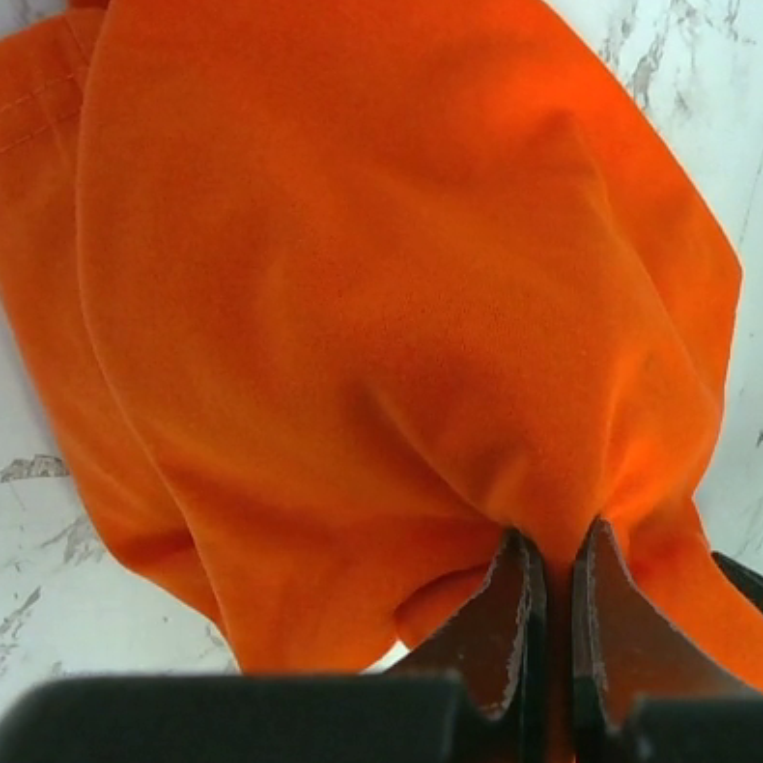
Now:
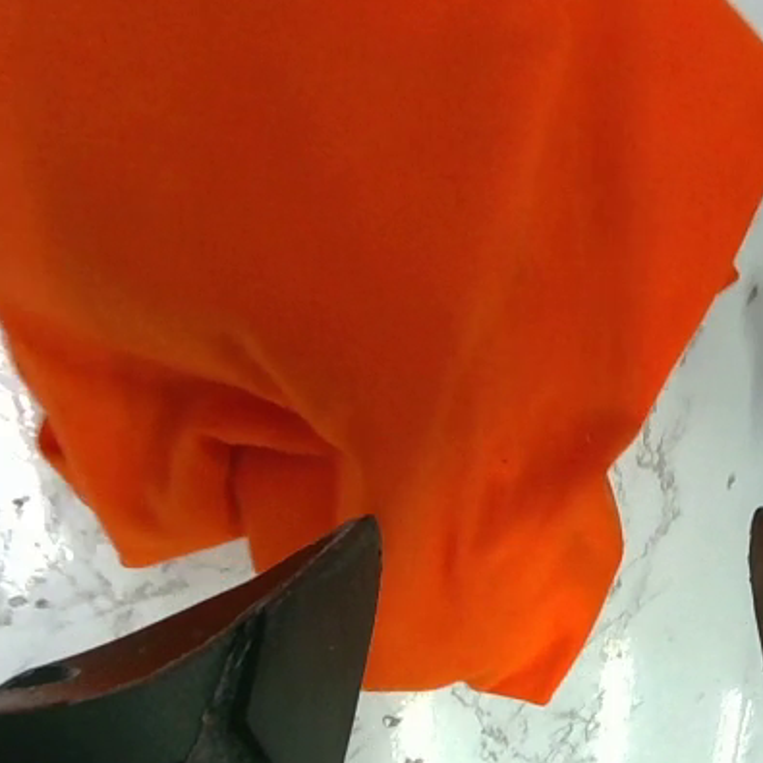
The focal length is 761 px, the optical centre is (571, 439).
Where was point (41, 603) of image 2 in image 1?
out of view
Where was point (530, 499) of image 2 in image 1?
hidden
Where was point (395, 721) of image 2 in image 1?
out of view
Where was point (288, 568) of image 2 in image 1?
on the gripper
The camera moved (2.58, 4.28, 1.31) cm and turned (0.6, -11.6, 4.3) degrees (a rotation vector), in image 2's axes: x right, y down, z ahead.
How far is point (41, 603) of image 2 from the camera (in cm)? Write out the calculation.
Same point in image 1: out of view, so can't triangulate
Estimated depth ≈ 20.6 cm
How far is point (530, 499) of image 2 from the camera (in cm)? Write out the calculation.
Same point in image 1: hidden, so can't triangulate
Estimated depth ≈ 19.1 cm
